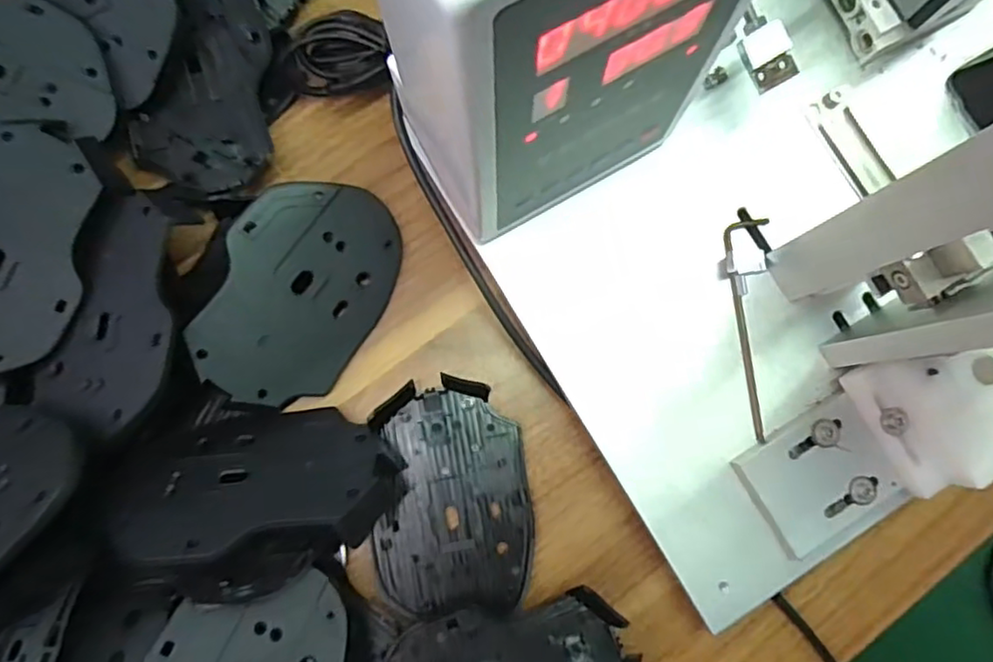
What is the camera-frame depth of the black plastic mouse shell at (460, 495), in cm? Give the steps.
Edges: (446, 374), (446, 614)
Actual span parallel to the image plane ≈ 11.5 cm
Apparent span = 614 - 374 = 240 px
Focal length ≈ 650 px
Distance = focal length · actual span / apparent span = 650 · 11.5 / 240 = 31.1 cm
